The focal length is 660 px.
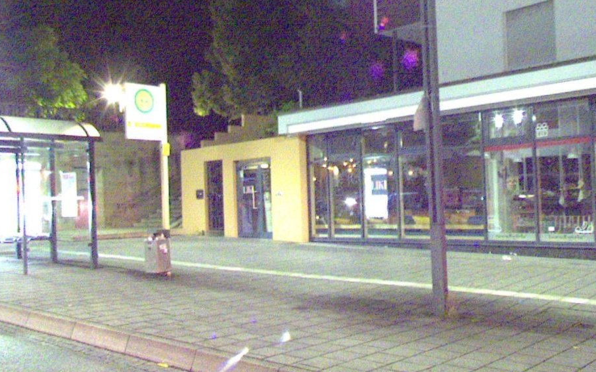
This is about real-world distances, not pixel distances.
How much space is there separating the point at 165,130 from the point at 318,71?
14.5 metres

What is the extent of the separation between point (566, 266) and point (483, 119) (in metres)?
3.69

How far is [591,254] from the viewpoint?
1184cm

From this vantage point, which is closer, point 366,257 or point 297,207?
point 366,257

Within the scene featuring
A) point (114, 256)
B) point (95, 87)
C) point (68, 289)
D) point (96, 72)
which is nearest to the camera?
point (68, 289)

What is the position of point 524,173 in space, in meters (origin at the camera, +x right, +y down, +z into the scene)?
(4.79, -0.26, 13.88)

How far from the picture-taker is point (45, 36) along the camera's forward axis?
106 feet

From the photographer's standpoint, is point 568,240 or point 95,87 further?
point 95,87

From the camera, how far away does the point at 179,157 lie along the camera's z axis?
84.0 ft

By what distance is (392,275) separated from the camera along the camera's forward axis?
10.4m

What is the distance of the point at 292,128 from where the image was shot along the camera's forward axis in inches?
652

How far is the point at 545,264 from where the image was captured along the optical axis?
11.2 meters

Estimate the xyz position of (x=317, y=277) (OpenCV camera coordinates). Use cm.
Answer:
(31, 143, 1048)

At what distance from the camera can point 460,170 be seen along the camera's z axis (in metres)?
19.8

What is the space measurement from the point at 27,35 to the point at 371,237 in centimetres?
2569

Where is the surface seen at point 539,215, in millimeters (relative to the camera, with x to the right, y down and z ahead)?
(4570, 537, 12460)

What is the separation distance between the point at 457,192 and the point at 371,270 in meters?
6.85

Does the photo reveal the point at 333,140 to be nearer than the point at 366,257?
No

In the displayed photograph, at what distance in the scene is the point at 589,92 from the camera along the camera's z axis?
11.8 meters

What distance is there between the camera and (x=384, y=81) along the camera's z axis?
91.9 ft

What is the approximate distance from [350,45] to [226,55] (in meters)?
8.49

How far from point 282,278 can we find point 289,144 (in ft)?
22.7

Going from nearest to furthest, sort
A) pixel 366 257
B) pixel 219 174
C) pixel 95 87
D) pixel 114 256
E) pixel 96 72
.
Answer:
pixel 366 257, pixel 114 256, pixel 219 174, pixel 95 87, pixel 96 72
